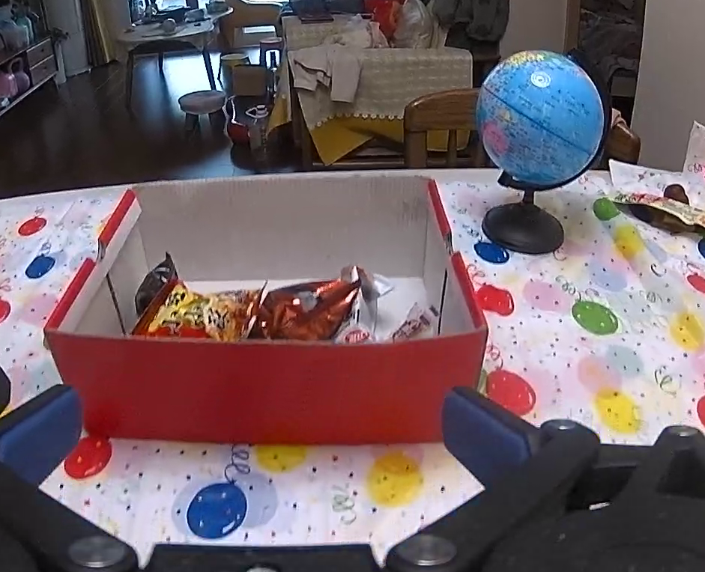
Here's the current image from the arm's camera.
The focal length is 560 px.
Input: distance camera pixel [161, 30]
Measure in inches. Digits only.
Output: 126.5
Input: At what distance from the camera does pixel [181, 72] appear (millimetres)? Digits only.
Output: 3888
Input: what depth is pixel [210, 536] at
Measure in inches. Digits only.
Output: 12.6
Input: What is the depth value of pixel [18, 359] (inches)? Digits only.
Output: 17.1
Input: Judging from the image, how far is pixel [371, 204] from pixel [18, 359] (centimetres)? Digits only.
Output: 35.4
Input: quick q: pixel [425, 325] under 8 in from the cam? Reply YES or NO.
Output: NO
